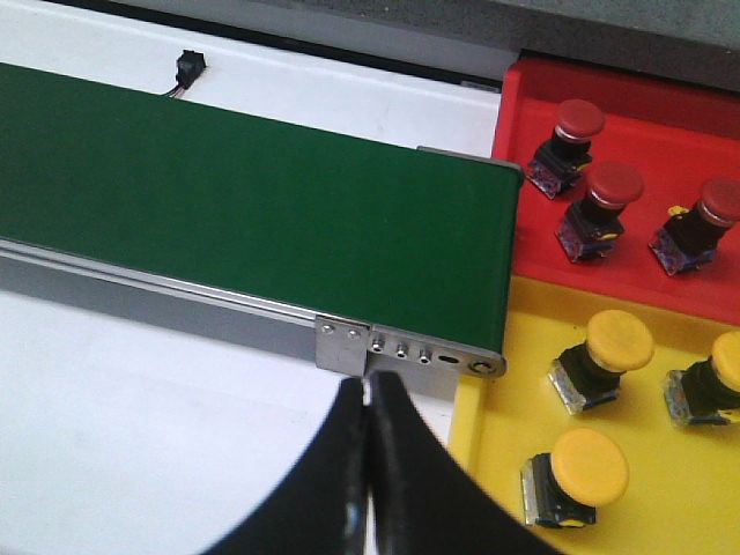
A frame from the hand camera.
If a sonar at the camera pinged, whose echo would come back first, the red-capped button at 579,118 or the yellow button at 590,465?
Answer:
the yellow button
If an object sitting exactly at the photo's centre swapped places with the yellow button at 590,465, which way would that object move, right or left?
Answer:
right
